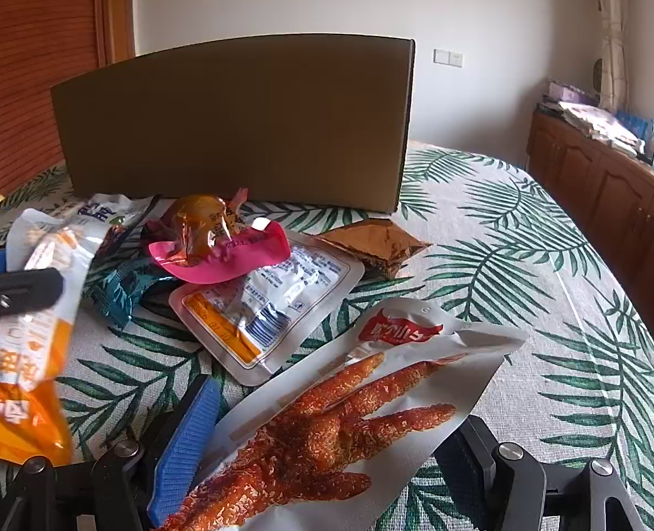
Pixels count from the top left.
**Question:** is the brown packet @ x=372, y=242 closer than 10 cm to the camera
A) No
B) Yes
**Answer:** A)

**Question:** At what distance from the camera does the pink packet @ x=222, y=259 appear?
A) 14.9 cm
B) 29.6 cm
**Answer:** A)

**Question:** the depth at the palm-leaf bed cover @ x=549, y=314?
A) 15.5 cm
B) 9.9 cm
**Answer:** A)

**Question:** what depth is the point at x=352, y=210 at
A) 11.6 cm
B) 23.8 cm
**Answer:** B)

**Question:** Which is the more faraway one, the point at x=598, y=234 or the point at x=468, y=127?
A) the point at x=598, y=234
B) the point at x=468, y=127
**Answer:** B)

